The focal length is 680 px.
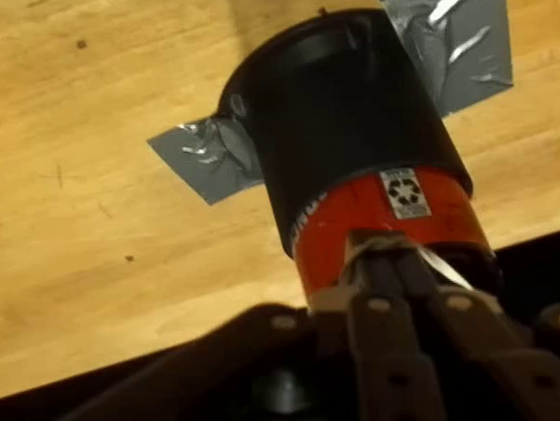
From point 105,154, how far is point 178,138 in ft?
0.112

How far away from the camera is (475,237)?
25.1 centimetres

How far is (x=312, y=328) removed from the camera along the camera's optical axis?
5.04 inches

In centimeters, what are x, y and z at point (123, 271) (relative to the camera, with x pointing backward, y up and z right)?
(-41.6, -3.7, -9.6)

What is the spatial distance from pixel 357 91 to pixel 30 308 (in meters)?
0.271

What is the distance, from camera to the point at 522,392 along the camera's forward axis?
0.320 ft

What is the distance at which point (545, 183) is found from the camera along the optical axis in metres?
0.445

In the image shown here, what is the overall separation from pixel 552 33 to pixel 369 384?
0.259 meters

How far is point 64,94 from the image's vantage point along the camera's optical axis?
0.273 meters

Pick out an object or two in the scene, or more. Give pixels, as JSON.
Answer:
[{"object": "band", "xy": [443, 268]}]

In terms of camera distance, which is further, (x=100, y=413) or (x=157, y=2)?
(x=157, y=2)

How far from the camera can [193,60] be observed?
0.897ft

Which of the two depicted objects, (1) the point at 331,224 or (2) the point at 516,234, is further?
(2) the point at 516,234

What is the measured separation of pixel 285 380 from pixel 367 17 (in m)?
0.190

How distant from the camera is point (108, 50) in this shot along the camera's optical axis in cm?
25.9

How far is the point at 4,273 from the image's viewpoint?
38.6 centimetres

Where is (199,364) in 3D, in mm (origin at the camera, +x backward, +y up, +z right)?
(-109, -24, -13)

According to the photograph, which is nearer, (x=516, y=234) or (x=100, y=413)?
(x=100, y=413)
